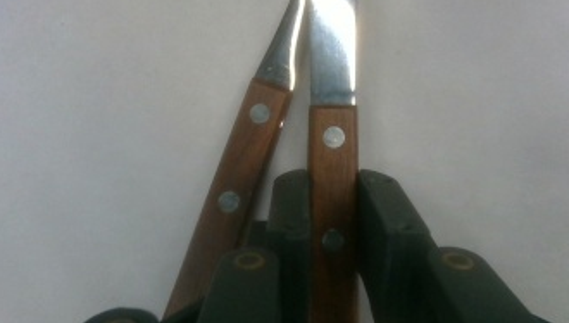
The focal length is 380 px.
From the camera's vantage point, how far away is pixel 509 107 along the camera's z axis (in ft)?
0.38

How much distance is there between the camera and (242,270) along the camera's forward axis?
6.4 centimetres

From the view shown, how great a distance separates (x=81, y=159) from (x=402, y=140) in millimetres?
103

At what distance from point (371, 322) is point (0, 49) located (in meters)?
0.15

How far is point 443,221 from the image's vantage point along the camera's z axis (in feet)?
0.37

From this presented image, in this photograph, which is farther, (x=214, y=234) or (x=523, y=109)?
(x=523, y=109)

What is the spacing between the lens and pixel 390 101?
4.71 inches

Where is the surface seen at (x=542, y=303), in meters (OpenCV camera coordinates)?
(0.078, 0.043, 0.109)

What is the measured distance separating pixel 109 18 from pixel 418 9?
0.336ft

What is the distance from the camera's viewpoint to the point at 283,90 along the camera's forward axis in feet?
0.37

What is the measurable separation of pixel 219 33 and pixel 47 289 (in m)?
0.10

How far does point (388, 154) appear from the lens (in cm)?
11.7

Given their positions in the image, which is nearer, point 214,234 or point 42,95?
point 214,234

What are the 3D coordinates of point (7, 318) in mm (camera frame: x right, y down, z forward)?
(-86, 49, 117)

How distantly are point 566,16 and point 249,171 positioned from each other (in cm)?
11.5

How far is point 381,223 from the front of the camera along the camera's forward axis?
0.07 m

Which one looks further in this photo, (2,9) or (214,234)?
(2,9)

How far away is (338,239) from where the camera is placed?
8.7 centimetres

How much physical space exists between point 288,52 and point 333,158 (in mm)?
47

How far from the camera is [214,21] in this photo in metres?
0.13

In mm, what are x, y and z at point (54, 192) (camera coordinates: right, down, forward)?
(-73, 10, 122)
